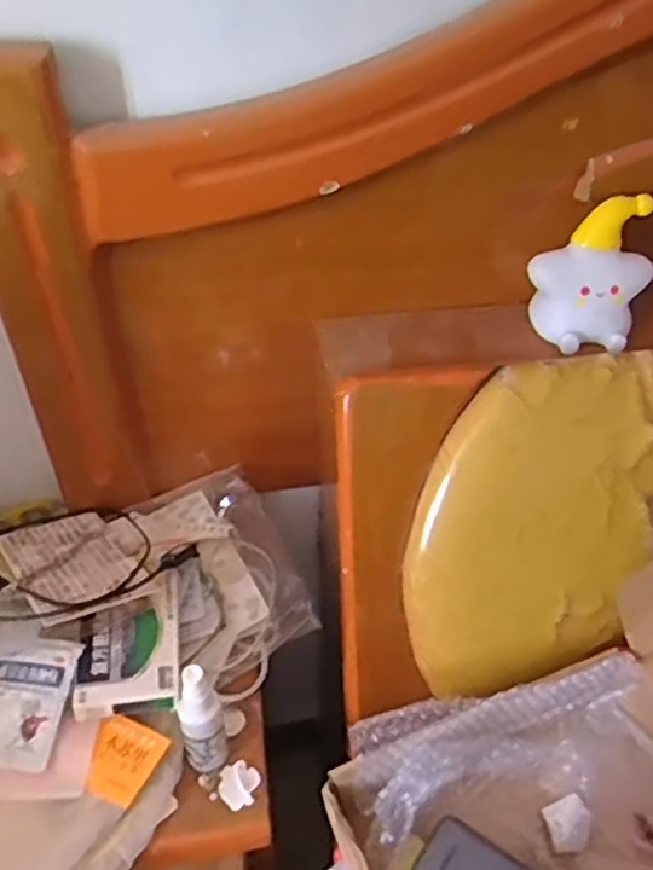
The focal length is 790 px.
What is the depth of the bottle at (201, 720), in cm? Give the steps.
Endpoints: (188, 664), (214, 774)
Physical span ≈ 8.3 cm
Span in the image = √((214 − 188)² + (774 − 664)²) = 113 px
Depth = focal length × physical span / span in the image = 790 × 8.3 / 113 = 58.0 cm
